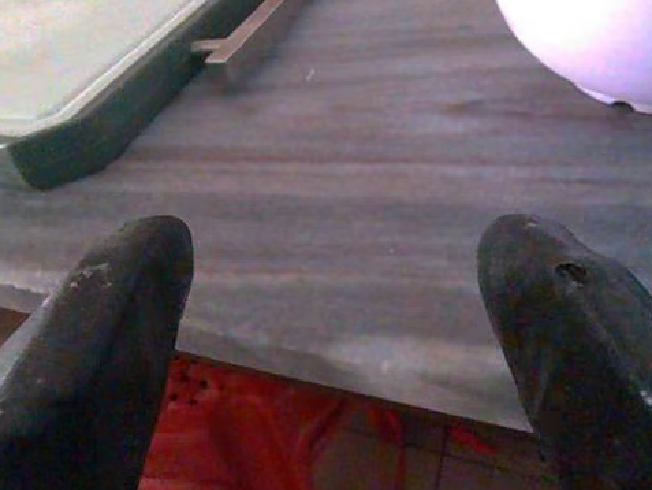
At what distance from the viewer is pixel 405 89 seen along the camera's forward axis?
234 mm

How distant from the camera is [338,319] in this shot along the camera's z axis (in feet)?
0.497

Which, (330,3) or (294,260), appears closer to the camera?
(294,260)

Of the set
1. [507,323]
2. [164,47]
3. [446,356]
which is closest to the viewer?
[507,323]

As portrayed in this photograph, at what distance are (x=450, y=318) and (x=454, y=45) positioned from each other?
0.525 feet

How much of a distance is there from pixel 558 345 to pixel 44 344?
6.5 centimetres

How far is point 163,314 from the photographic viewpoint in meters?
0.086

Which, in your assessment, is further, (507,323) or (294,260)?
(294,260)

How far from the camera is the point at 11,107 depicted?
228 mm

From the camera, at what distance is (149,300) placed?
0.258 feet

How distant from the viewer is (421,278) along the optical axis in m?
0.158

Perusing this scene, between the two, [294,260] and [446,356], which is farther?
[294,260]

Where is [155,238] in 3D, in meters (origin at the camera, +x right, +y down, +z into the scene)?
(-0.027, -0.001, 0.086)

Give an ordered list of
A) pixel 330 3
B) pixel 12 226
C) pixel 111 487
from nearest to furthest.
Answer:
pixel 111 487
pixel 12 226
pixel 330 3

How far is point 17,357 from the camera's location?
0.061 m

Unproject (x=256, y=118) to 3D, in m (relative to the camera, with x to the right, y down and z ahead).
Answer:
(-0.030, -0.054, 0.233)

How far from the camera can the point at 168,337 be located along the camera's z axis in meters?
0.091

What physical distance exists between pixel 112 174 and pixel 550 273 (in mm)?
183

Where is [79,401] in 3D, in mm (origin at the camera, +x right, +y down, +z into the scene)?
(-26, 17, 59)

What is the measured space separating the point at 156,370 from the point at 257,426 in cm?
38.0

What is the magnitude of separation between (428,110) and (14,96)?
0.180m

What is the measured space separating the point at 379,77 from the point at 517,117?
67mm

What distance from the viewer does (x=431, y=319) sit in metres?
0.147
